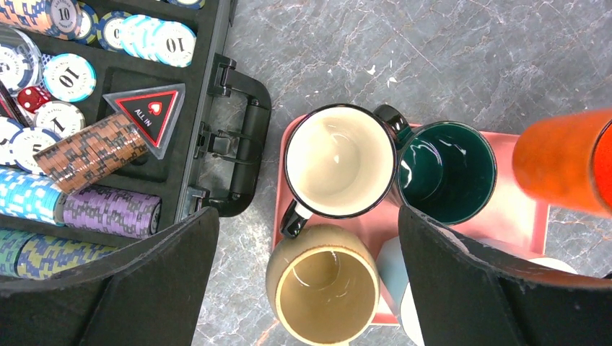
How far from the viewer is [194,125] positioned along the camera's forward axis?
27.3 centimetres

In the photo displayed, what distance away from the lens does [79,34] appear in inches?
10.90

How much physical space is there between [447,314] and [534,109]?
0.358 metres

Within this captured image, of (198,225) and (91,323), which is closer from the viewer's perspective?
(91,323)

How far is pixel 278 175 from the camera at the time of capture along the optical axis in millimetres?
334

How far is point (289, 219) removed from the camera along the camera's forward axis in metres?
0.253

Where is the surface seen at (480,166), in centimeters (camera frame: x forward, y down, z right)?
(27.8, -0.6, 15.2)

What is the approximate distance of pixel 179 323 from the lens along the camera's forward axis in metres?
0.103

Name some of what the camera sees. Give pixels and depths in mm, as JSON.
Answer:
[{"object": "dark-rimmed white cup", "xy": [339, 160], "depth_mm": 328}, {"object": "tan cup", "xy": [325, 292], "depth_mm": 317}, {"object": "teal cup", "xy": [446, 170], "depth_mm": 333}]

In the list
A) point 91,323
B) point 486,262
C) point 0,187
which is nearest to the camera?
point 91,323

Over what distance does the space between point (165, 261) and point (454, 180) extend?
0.296m

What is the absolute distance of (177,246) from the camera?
0.101 metres

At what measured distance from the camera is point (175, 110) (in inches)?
10.80

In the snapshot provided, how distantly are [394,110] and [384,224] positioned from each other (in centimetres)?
13.4

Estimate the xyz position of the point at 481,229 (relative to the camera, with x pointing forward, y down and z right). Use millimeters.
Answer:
(355, 64, 196)

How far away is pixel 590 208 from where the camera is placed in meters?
0.234

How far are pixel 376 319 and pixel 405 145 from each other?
8.07 inches

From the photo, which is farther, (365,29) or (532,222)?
(532,222)
